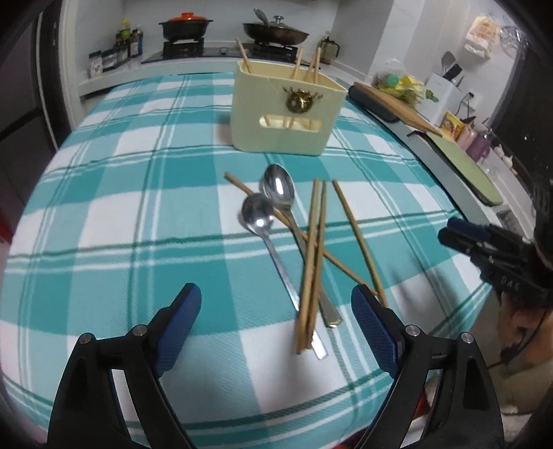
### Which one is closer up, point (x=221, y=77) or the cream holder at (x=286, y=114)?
The cream holder at (x=286, y=114).

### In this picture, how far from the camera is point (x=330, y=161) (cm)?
34.3 centimetres.

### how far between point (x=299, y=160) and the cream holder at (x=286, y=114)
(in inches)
3.1 inches.

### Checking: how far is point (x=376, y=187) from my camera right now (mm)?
329 millimetres.

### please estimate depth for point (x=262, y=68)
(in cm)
29.9 centimetres.

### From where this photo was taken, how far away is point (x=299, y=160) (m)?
0.325 metres.

